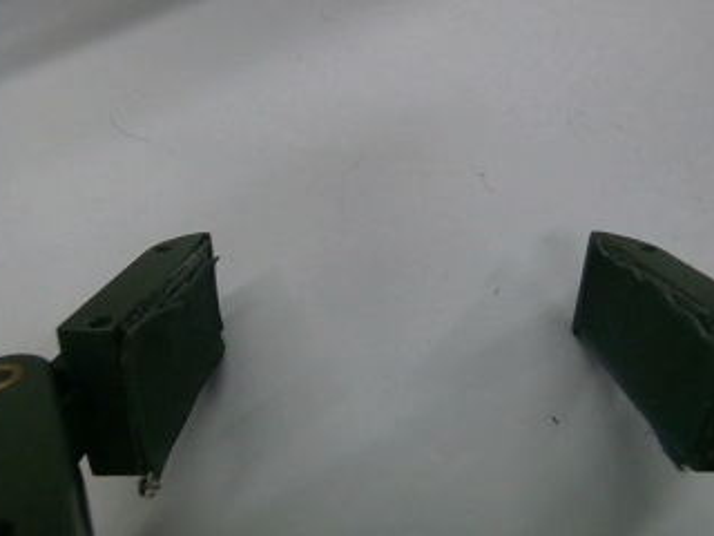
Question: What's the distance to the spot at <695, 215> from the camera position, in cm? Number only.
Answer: 11.7

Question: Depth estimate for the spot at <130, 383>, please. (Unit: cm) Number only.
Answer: 6.3

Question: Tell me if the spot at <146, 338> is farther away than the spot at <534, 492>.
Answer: no

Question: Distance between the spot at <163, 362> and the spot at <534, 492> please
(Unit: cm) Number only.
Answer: 7.2

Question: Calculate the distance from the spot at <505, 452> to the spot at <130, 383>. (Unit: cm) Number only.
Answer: 7.0

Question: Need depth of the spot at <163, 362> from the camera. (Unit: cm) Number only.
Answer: 7.1

